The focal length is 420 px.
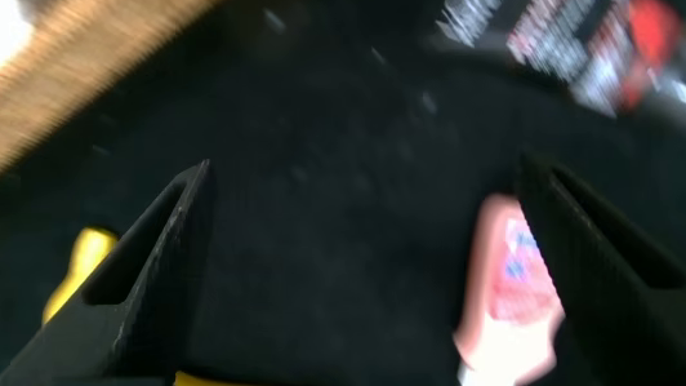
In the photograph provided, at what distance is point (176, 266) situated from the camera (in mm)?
91

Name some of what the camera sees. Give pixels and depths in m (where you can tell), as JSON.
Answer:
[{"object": "banana", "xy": [75, 280]}, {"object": "pink bottle", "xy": [509, 301], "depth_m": 0.215}]

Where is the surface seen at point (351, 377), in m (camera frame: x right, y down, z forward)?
(0.005, 0.109, 0.249)

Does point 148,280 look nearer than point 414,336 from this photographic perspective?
Yes

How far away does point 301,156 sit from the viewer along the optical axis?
8.86 inches

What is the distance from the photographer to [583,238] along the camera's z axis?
0.093 m

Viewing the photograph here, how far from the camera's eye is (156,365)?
0.265ft

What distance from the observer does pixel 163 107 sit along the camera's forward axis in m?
0.218

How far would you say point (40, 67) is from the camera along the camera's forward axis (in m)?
0.159

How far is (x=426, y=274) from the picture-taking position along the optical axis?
0.240 metres

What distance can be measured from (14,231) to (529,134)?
0.948 feet

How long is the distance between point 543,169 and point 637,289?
0.041 metres

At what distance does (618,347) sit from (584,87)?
0.490 ft

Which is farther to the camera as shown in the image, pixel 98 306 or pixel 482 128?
pixel 482 128

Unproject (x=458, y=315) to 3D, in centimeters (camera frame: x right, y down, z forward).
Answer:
(6.7, 7.1, 24.5)

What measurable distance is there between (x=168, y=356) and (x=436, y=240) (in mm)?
175

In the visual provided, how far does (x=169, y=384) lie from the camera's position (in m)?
0.061

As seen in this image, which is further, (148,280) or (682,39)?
(682,39)
